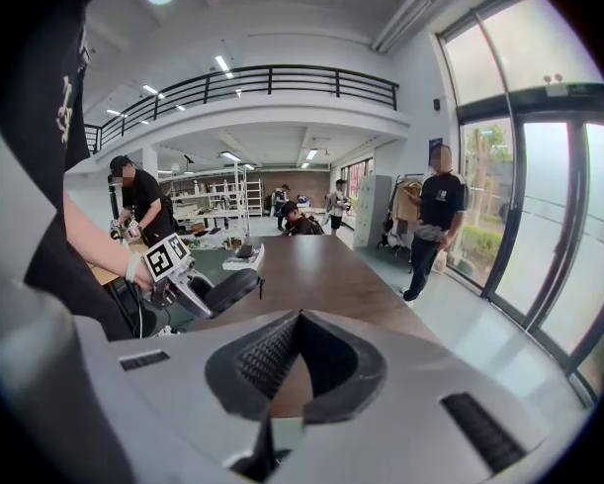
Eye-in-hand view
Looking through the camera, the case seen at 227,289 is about 29.8 centimeters away.
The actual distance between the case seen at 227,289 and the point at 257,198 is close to 523.2 centimeters.
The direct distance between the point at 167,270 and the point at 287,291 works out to 46.1 centimeters.
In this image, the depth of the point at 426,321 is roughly 123.4 centimeters.
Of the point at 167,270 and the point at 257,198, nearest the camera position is the point at 167,270.
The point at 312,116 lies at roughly 212.6 centimeters from the camera.
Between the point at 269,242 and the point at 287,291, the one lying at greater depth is the point at 269,242.
